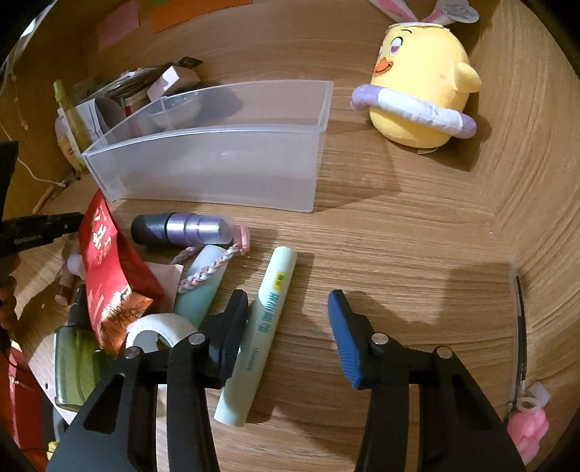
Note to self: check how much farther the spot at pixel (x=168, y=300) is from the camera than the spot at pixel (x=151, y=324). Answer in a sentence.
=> With the spot at pixel (x=151, y=324) set to zero depth, the spot at pixel (x=168, y=300) sits at 0.029 metres.
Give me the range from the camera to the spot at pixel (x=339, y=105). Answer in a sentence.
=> The spot at pixel (x=339, y=105) appears at a camera distance of 0.330 metres.
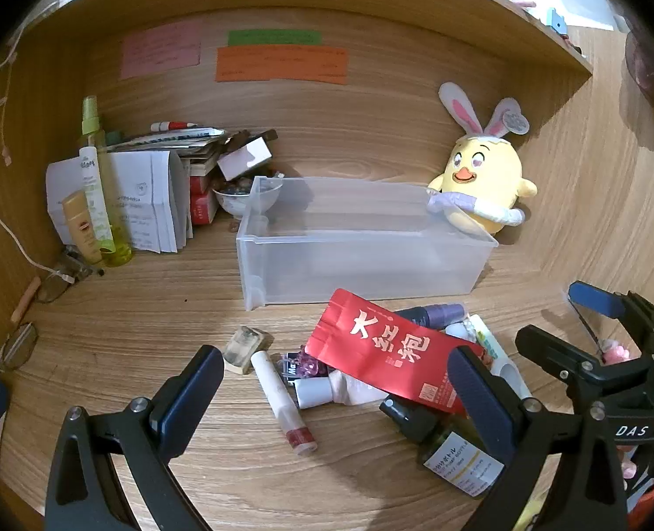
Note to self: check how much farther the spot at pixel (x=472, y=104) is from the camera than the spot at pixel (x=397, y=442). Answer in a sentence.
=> With the spot at pixel (x=397, y=442) set to zero depth, the spot at pixel (x=472, y=104) sits at 0.250 metres.
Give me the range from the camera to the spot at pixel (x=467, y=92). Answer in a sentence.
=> The spot at pixel (x=467, y=92) appears at a camera distance of 0.387 metres.
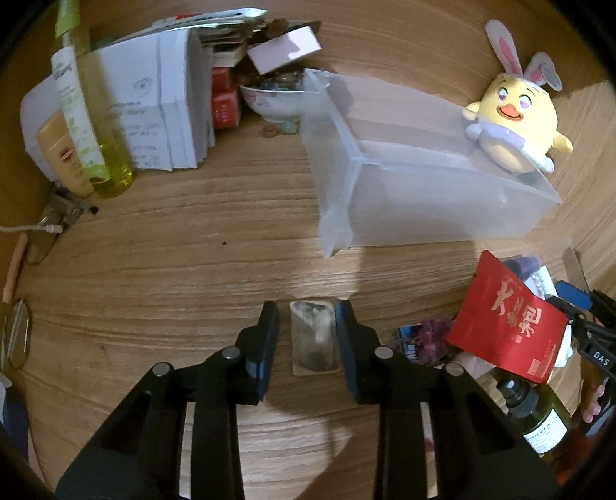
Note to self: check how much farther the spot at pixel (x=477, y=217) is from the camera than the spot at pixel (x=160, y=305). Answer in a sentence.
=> With the spot at pixel (x=160, y=305) set to zero depth, the spot at pixel (x=477, y=217) sits at 0.023 metres.
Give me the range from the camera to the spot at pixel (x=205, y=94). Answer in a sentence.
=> The spot at pixel (x=205, y=94) appears at a camera distance of 0.172 metres.
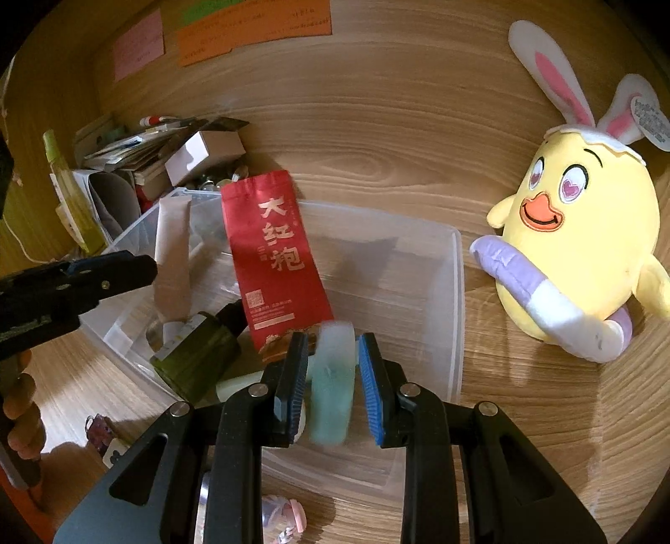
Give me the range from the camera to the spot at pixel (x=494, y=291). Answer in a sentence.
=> The spot at pixel (x=494, y=291) appears at a camera distance of 0.216 metres.
